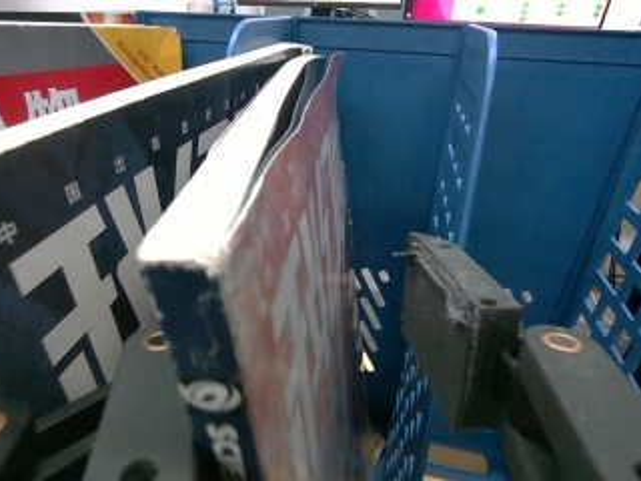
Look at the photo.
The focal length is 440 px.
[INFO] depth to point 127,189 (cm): 7.6
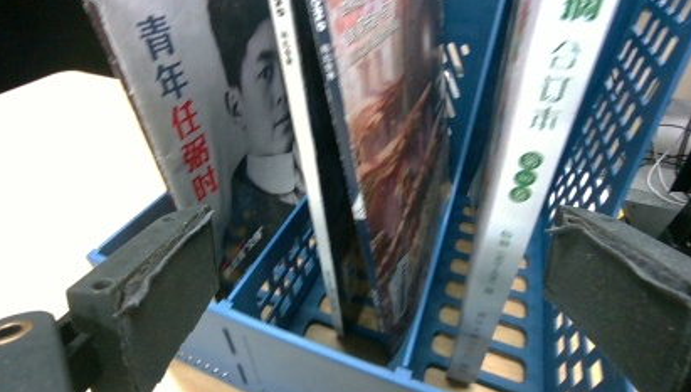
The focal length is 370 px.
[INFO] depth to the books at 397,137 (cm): 18.9
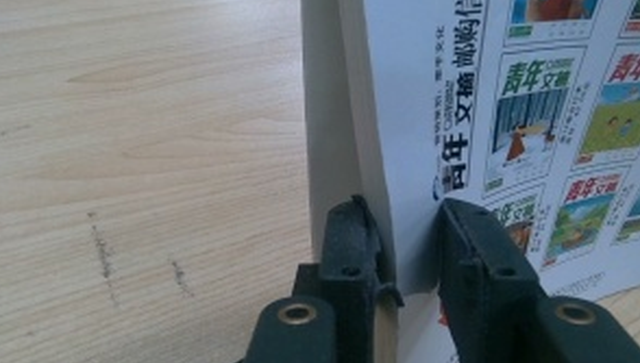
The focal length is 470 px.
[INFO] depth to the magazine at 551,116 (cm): 11.4
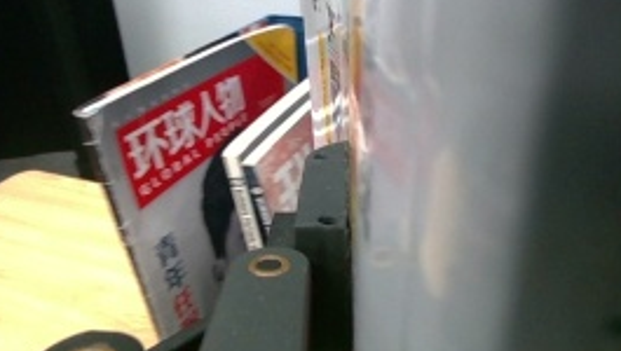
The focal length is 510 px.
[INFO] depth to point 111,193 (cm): 27.5
